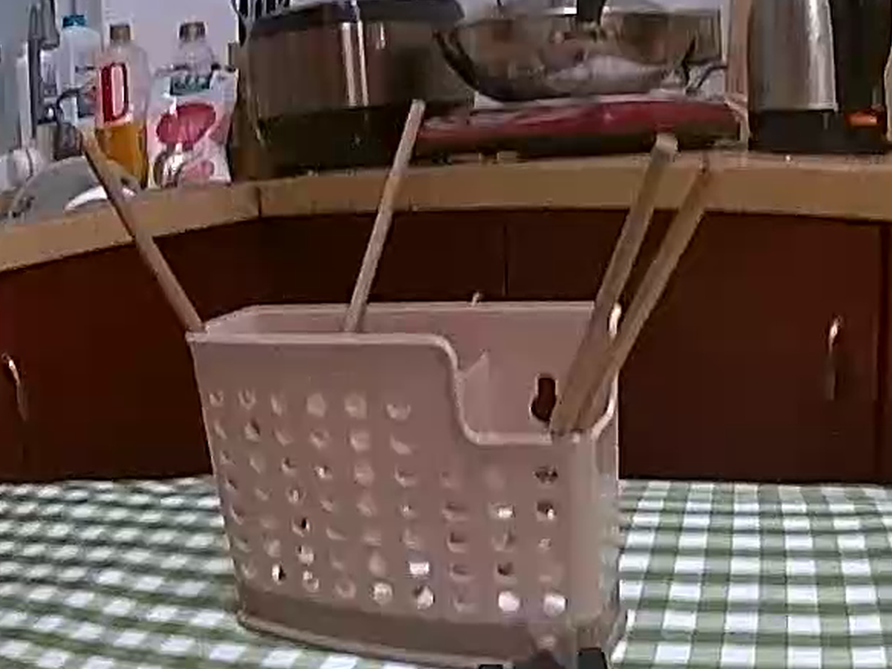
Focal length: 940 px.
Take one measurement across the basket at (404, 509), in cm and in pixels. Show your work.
Physical size: about 15.9 cm
Edge pixels: (401, 304), (410, 656)
Size in pixels = sqrt((410 - 401)^2 + (656 - 304)^2) = 352 px
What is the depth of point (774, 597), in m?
0.446
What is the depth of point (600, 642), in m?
0.398
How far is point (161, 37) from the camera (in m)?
1.298
